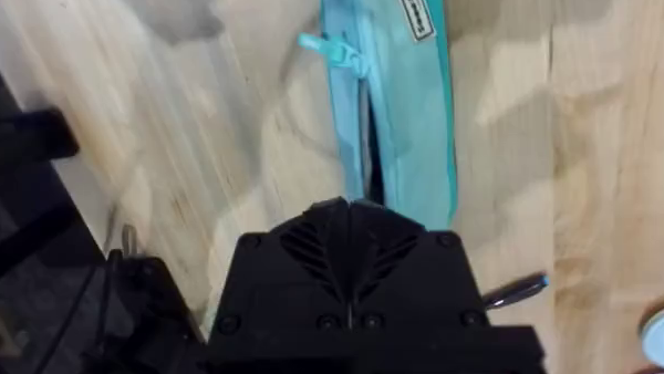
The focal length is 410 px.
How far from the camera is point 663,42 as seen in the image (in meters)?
0.259

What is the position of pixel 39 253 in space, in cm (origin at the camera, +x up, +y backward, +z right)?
(-27.5, -170.4, -120.0)

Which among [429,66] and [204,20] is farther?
[204,20]

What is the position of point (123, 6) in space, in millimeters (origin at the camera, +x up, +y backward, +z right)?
(140, -317, -161)

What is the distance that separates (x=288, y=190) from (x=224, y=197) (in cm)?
6.4

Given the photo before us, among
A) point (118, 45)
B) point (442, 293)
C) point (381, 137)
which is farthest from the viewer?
point (118, 45)

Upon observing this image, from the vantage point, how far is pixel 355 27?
8.02 inches

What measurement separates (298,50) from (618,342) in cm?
39.4

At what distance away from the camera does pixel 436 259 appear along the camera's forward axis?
14.6 cm

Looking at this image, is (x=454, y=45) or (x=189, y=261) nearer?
(x=454, y=45)

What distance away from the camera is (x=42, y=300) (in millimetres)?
1897

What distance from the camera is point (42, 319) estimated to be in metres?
1.969

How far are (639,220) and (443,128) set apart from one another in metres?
0.191

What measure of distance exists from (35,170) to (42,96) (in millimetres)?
1438

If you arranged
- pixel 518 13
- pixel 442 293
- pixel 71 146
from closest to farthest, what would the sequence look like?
pixel 442 293
pixel 518 13
pixel 71 146

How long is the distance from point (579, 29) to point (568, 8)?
1.6 centimetres

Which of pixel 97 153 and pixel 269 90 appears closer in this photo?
pixel 269 90

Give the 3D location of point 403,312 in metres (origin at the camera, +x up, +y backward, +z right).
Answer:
(-0.038, -0.123, 0.022)

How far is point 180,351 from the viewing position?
451 mm

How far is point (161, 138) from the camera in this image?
0.366m

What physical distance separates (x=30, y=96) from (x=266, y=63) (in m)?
0.225

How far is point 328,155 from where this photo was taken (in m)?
0.343

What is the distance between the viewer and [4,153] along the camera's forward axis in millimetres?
336
